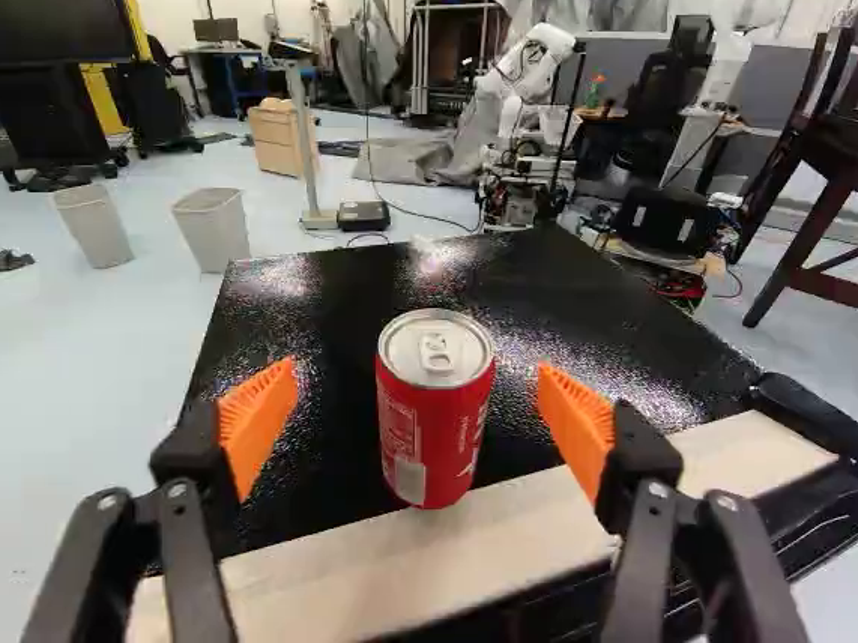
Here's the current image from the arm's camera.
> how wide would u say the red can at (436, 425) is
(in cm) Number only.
5.2
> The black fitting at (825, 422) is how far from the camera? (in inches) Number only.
9.6
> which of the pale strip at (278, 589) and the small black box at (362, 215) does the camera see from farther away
small black box
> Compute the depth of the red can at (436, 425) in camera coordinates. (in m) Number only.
0.164
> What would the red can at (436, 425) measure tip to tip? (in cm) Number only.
11.1
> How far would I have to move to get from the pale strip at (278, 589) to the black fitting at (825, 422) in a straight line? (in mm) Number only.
367
